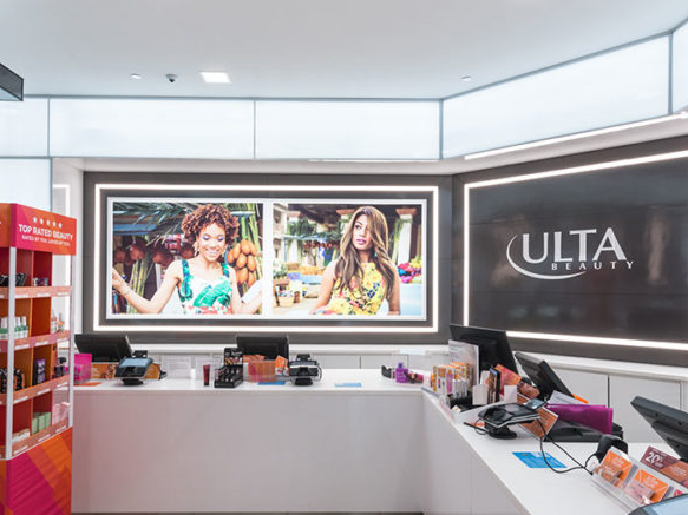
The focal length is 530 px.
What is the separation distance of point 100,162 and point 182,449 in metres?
3.39

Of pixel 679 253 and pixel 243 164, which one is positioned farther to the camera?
pixel 243 164

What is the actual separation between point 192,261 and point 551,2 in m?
4.39

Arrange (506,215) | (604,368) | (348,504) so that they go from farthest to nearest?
(506,215), (604,368), (348,504)

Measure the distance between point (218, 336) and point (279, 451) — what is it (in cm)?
268

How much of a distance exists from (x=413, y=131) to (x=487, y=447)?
383 centimetres

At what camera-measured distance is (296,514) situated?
3.69 meters

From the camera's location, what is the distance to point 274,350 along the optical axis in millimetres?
4053

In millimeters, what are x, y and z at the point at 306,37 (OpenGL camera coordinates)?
(-291, 1658, -4050)

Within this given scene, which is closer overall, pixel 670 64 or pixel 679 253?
pixel 670 64

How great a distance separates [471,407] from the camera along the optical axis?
9.67ft

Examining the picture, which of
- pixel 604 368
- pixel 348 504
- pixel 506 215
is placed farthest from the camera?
pixel 506 215

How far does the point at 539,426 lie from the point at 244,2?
314 cm

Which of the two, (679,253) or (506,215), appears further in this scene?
(506,215)

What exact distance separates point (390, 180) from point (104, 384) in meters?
3.82

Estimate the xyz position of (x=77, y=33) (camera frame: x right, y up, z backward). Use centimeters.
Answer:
(-200, 167, -397)

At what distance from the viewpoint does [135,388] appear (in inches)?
142

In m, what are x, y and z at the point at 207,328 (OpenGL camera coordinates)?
(-1.61, -0.84, -6.09)

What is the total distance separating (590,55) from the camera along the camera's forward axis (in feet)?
14.4

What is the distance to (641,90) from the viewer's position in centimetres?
416

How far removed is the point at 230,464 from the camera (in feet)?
11.9

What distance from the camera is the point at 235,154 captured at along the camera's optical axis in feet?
17.7

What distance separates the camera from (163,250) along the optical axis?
611 cm
